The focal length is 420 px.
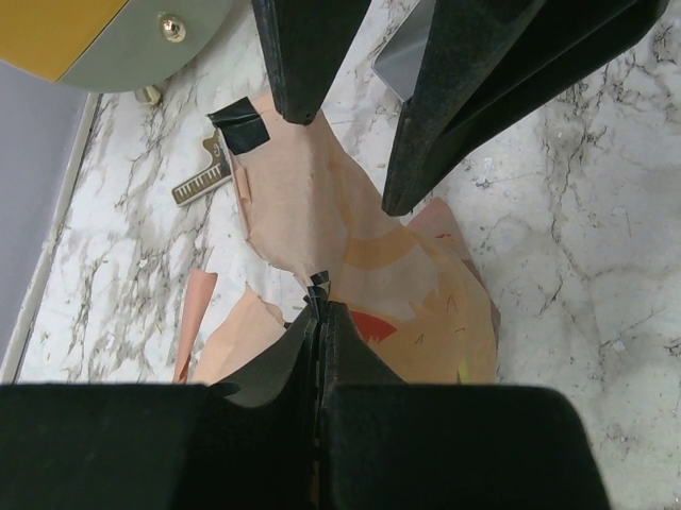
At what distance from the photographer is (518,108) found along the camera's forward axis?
10.9 centimetres

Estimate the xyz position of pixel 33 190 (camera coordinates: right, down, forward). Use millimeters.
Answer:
(-366, -82, 486)

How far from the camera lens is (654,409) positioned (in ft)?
0.77

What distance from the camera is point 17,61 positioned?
340 mm

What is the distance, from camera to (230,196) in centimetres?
38.6

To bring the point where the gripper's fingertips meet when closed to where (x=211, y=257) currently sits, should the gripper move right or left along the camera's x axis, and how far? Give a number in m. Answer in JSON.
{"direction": "left", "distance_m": 0.115}

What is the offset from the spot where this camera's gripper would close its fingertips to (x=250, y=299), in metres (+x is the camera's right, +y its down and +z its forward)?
(-0.038, 0.000, 0.050)

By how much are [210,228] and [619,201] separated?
325mm

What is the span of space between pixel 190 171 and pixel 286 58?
323 millimetres

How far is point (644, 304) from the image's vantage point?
0.24 m

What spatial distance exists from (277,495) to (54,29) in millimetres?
416

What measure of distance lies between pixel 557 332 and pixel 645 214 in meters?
0.09

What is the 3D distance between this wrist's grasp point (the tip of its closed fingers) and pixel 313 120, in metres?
0.07

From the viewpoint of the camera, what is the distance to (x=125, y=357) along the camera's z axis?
405 mm

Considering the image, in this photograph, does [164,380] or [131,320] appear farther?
[131,320]

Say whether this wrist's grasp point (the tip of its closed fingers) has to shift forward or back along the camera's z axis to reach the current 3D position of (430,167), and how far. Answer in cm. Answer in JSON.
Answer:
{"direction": "back", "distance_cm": 4.0}

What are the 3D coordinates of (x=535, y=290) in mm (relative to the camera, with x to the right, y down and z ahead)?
(124, 19, 269)

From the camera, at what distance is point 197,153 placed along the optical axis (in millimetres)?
413

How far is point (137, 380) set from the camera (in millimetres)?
393

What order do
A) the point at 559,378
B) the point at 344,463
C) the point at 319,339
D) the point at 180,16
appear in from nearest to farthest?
1. the point at 344,463
2. the point at 319,339
3. the point at 559,378
4. the point at 180,16

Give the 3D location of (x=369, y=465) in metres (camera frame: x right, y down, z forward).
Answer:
(0.002, 0.015, 0.029)

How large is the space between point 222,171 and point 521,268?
0.27 m

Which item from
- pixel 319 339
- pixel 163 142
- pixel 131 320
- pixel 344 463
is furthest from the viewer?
pixel 163 142

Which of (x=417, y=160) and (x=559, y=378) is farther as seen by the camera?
(x=559, y=378)

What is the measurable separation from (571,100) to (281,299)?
0.26 metres

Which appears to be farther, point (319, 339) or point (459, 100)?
point (319, 339)

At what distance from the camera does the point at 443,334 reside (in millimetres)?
192
